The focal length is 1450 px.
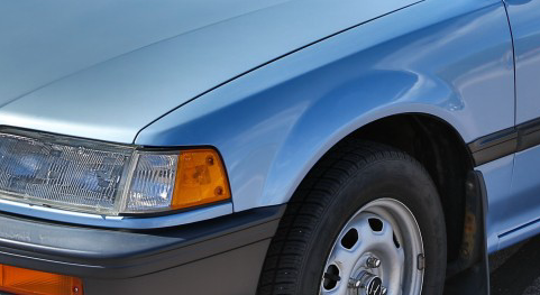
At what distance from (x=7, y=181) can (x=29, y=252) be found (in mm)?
197

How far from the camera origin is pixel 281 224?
3.40 meters

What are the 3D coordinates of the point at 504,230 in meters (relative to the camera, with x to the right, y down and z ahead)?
(0.66, 0.23, 4.10)

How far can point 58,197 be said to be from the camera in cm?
316

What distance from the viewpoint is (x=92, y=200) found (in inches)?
124

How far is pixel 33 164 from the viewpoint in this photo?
10.5ft

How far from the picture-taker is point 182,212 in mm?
3154

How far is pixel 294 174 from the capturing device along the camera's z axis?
3.31m

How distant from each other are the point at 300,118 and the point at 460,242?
878mm

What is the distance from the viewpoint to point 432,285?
387cm

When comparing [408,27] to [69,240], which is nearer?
[69,240]

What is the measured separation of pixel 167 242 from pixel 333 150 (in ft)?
1.95

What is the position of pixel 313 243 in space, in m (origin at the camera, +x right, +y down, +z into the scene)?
(0.10, 0.23, 3.40)

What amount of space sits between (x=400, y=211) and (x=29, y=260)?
105cm

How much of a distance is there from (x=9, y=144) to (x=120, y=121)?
256 mm

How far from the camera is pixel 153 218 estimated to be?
3.13 meters

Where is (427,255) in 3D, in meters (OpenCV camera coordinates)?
(0.41, 0.28, 3.83)

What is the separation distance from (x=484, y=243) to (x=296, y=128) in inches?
35.0

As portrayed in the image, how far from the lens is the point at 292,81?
3.35m
